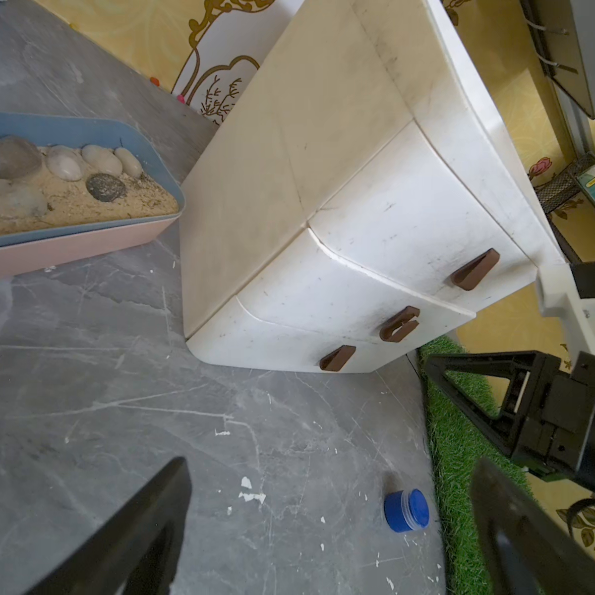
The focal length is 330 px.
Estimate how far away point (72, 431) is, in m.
0.20
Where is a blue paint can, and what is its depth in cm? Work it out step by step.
Position in the image: (404, 505)
Edges: (384, 514), (428, 507)
Size in the image = sqrt((428 - 384)^2 + (514 - 507)^2) = 45 px
Physical size ≈ 4.5 cm
Distance from the camera = focal length * physical size / size in the image = 330 * 4.5 / 45 = 33.0 cm
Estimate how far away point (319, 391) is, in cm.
35.9
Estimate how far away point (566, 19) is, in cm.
35.0
